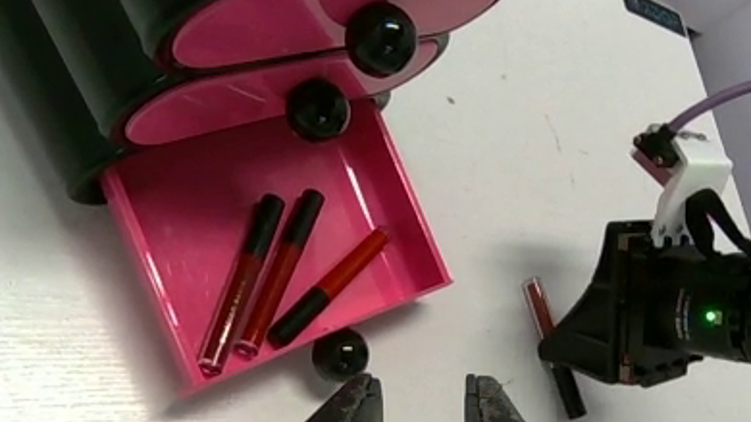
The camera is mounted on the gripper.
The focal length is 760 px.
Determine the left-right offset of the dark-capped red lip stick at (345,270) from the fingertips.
left by 56mm
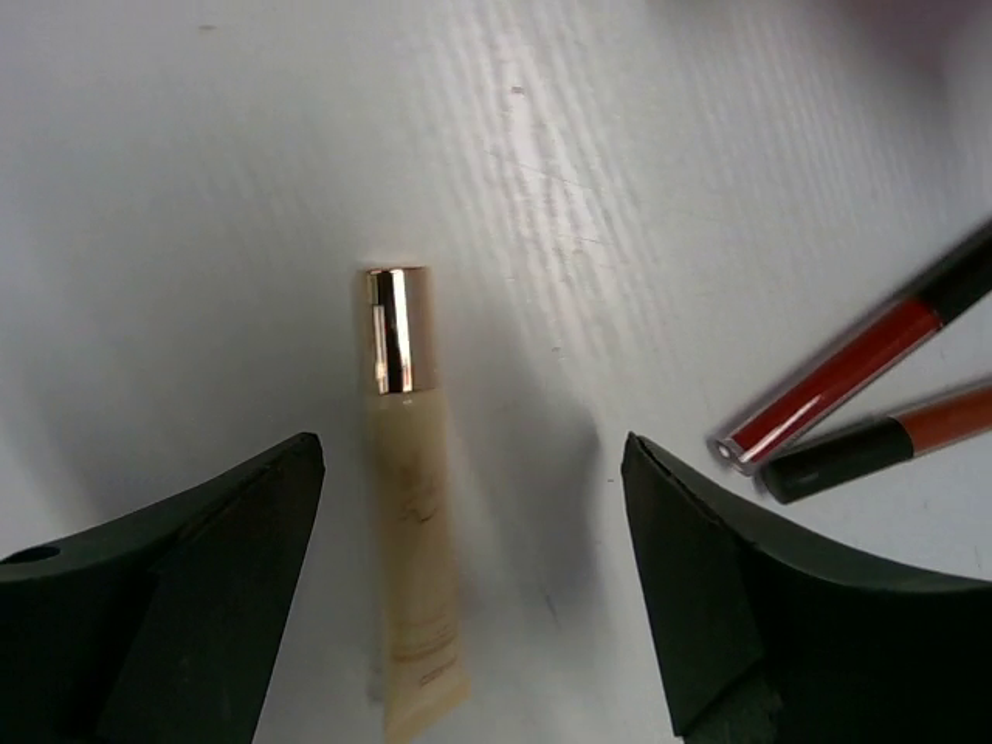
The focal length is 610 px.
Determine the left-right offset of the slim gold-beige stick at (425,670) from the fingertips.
left by 13mm
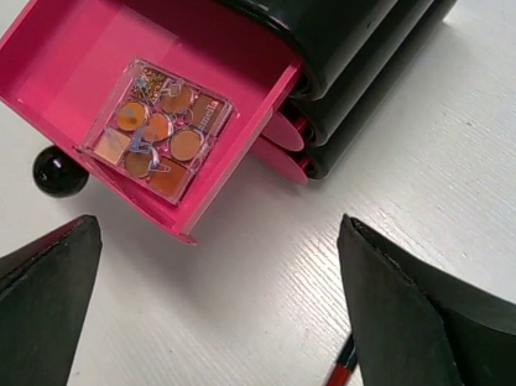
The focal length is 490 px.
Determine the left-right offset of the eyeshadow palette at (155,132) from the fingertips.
left by 42mm
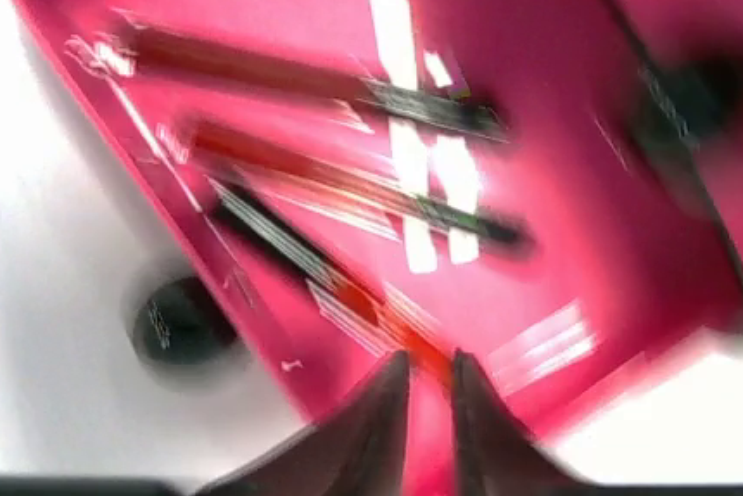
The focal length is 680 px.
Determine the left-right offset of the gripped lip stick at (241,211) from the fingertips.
left by 55mm
